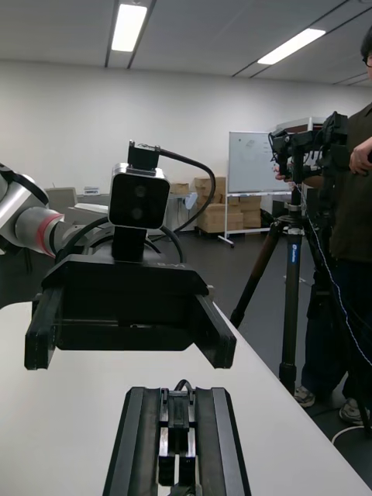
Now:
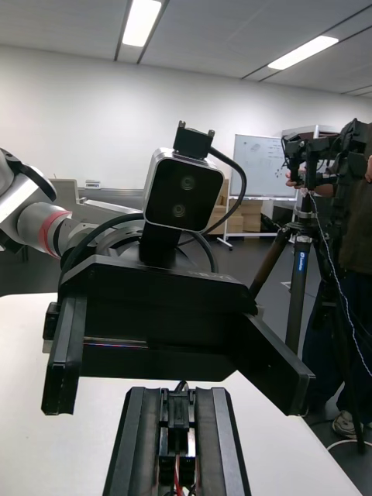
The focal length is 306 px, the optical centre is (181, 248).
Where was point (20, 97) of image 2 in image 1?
[15, 109]
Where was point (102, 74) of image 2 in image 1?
[94, 82]
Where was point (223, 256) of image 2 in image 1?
[225, 254]
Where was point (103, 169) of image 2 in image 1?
[101, 175]
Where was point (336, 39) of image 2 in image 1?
[323, 31]
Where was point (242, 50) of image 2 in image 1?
[231, 48]
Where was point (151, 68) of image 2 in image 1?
[142, 72]
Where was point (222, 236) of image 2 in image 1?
[223, 234]
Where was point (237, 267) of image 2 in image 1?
[239, 264]
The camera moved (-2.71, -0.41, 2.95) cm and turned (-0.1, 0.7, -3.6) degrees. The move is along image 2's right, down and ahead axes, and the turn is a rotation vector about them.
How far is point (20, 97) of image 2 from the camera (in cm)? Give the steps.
In image 1: (15, 109)
Lens distortion: small
With the camera's turn undone = (15, 109) rotated by (0.1, -0.7, 3.6) degrees = (19, 97)
Parallax in x = 19 - 20 = -1 px, too small to triangulate
Depth ≈ 438.2 cm
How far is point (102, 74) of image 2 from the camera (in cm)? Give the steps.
In image 1: (94, 82)
Lens distortion: small
With the camera's turn undone = (94, 82) rotated by (0.1, -0.7, 3.6) degrees = (101, 75)
Parallax in x = 101 - 102 = -1 px, too small to triangulate
Depth ≈ 465.1 cm
